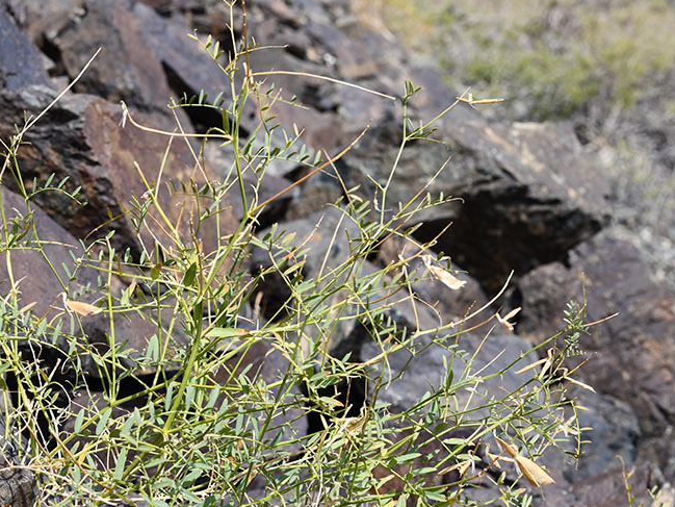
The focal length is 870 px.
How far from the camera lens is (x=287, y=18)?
6.69m

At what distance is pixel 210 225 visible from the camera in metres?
3.06

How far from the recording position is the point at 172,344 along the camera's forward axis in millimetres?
2118

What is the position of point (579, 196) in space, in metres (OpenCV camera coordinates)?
(1.14, -0.26, 4.46)

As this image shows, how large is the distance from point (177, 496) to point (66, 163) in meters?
1.60

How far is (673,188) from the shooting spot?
7354 mm

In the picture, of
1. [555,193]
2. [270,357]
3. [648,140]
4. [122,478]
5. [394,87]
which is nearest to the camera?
[122,478]

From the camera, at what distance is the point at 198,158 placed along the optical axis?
1769mm

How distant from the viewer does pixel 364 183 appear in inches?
165

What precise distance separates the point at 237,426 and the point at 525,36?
8.31 metres

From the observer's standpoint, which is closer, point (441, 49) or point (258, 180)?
point (258, 180)

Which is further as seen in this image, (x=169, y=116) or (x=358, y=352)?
(x=169, y=116)

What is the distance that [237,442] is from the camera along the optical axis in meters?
1.79

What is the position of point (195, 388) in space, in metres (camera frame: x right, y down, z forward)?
(-0.31, 0.29, 1.84)

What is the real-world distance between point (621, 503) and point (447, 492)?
3.99 ft

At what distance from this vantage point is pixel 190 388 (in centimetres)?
176

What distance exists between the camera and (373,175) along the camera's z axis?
426 cm

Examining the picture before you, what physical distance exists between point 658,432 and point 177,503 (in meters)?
3.00

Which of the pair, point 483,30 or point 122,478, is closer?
point 122,478

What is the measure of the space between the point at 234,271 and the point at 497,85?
681 cm

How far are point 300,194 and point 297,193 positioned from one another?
0.02 meters

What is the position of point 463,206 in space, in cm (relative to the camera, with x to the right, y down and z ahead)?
(57, -21, 427)

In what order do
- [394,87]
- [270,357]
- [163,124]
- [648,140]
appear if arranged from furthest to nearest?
[648,140]
[394,87]
[163,124]
[270,357]
